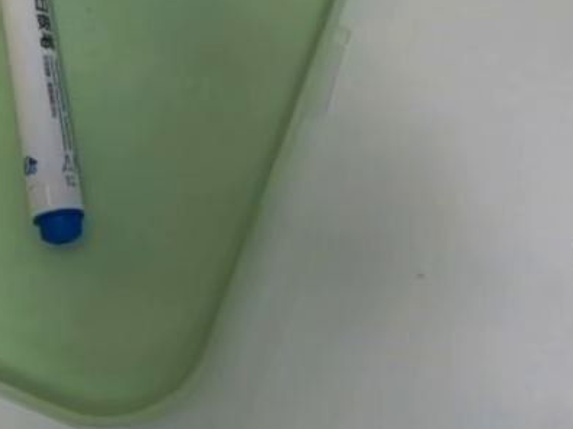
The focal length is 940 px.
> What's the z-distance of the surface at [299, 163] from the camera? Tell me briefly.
Its depth is about 29.4 cm.
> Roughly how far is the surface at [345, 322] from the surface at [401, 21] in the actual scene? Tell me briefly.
Somewhere around 9.5 cm.
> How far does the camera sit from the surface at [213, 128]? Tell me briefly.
About 29.5 cm from the camera.
